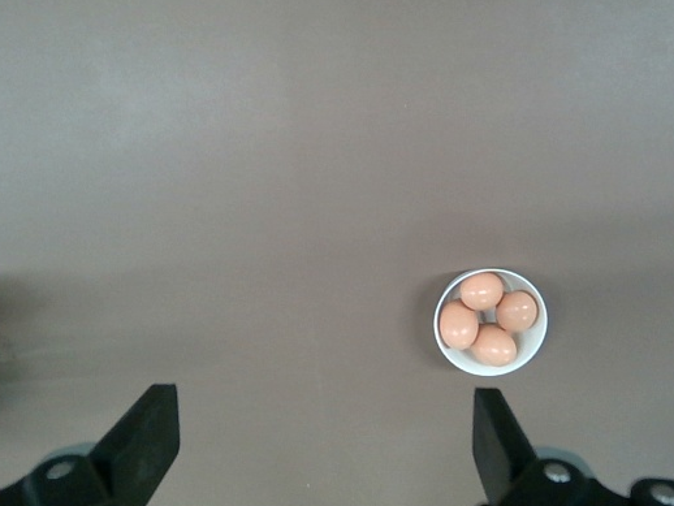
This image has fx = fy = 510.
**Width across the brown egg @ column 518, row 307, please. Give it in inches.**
1.6

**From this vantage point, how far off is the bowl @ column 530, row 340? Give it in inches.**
21.3

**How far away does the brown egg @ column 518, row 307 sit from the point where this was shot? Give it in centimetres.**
52.8

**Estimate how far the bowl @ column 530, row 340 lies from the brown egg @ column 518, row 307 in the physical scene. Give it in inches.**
1.7

